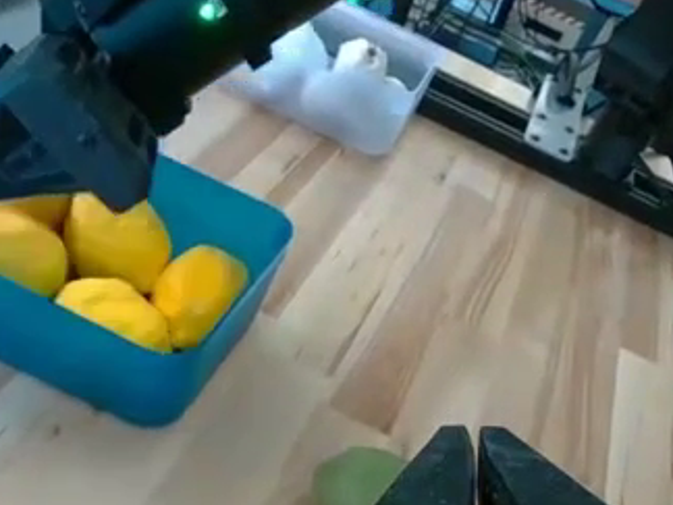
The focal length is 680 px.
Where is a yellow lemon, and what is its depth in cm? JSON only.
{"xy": [202, 279], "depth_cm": 34.3}
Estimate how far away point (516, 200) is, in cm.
60.1
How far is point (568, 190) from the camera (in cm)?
64.6
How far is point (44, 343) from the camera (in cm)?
29.8
